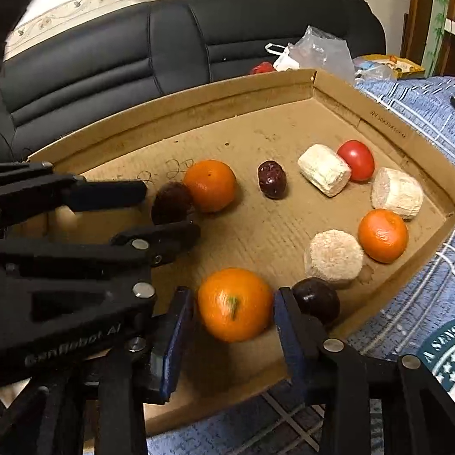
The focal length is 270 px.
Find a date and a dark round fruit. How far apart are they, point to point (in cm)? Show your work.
Date: pixel (173, 203), depth ≈ 14.4 cm
Dark round fruit: pixel (316, 298), depth ≈ 11.8 cm
Difference in the image plane ≈ 8.6 cm
Depth difference = 14.4 − 11.8 = 2.6 cm
Total distance = √(difference in the image plane² + depth difference²) = √(8.6² + 2.6²) = 9.0 cm
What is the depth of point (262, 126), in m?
0.23
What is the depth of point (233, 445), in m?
0.10
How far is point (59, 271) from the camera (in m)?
0.08
